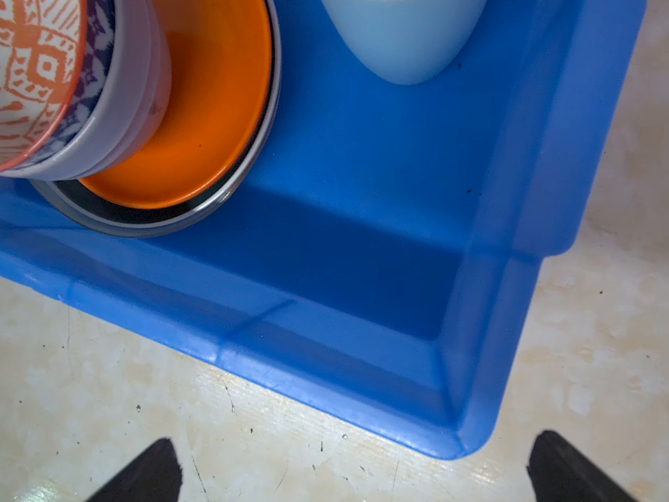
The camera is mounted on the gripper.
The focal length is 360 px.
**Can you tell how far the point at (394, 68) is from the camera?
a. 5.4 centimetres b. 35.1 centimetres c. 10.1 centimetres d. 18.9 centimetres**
d

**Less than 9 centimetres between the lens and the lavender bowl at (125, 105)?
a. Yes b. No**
b

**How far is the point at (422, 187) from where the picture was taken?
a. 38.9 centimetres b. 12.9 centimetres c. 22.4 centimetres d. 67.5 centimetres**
c

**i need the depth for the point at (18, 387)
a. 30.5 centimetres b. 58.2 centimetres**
a

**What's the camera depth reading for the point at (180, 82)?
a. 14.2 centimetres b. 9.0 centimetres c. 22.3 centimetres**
c

